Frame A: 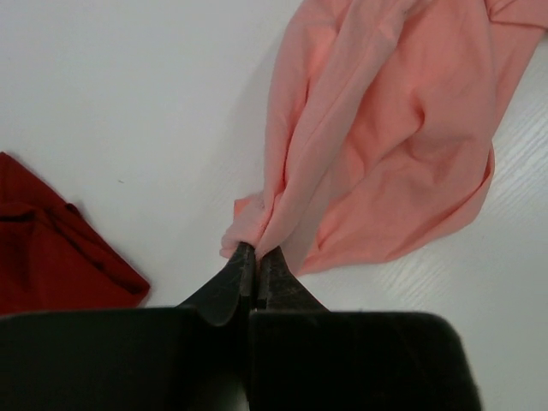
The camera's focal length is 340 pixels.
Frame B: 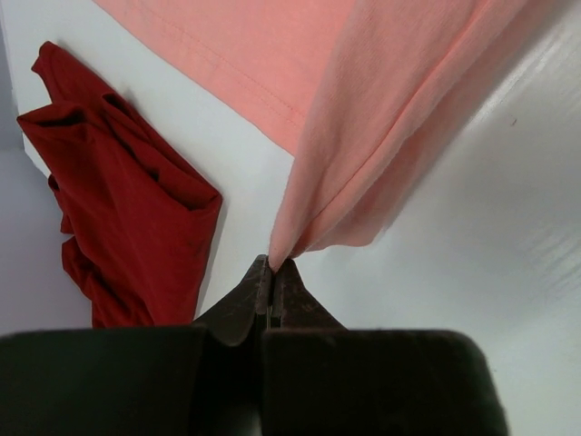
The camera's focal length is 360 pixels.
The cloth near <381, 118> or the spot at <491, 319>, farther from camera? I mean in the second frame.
the spot at <491, 319>
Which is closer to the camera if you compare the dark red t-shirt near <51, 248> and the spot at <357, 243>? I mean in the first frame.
the spot at <357, 243>
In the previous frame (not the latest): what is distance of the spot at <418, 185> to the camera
11 in
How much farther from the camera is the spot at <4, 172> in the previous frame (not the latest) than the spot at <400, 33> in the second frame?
9 in
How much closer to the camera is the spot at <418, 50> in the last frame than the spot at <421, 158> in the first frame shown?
6 in
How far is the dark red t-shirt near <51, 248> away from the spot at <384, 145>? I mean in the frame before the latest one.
13 in
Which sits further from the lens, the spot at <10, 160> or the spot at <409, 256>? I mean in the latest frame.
the spot at <10, 160>
